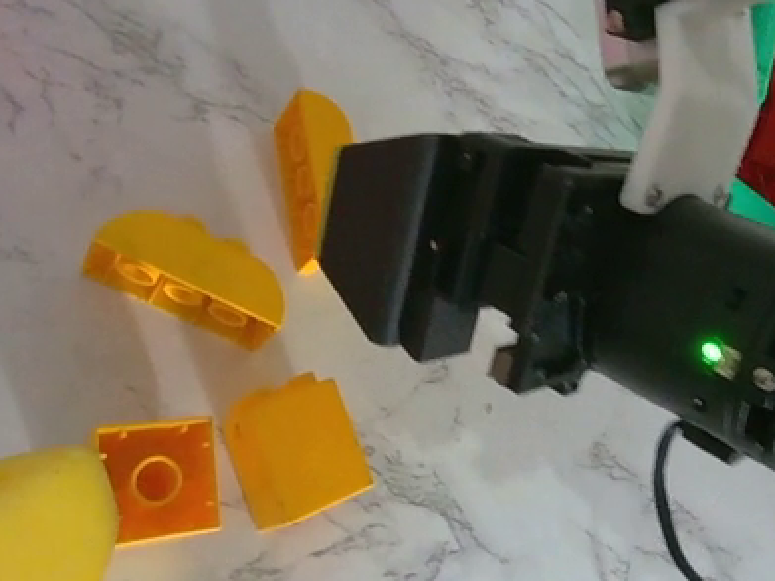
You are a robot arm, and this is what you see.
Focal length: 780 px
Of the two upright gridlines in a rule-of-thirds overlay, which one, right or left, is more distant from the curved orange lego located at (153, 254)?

Right.

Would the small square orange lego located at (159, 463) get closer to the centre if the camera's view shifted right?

No.

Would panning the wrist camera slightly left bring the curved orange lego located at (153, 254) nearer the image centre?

Yes.

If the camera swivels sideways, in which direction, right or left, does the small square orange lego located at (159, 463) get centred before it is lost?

Left.

